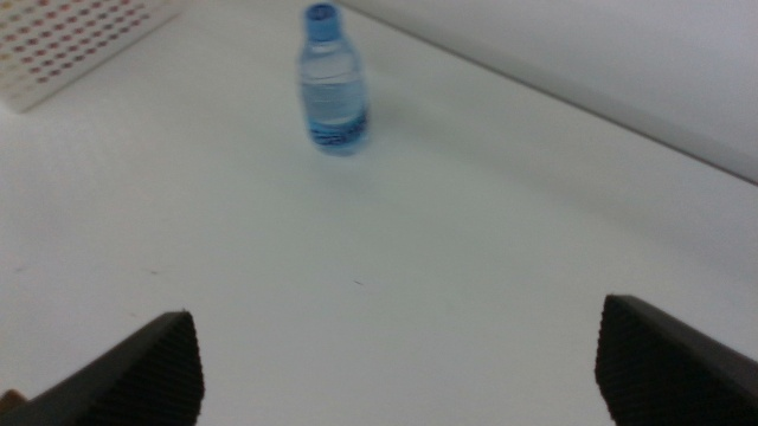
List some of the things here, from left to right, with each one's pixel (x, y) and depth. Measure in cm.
white perforated plastic basket: [45, 45]; 58.4 cm
blue plastic water bottle: [333, 89]; 49.6 cm

